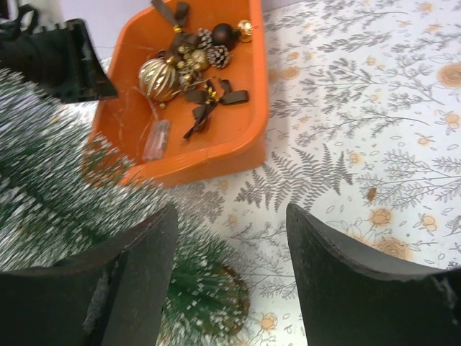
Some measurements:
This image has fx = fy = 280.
How far and in which direction is the gold striped ball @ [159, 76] from the gripper's fingertips? Give it as x, y, z in m using camera axes x right, y down, z forward.
=> (-0.128, -0.195, 0.344)
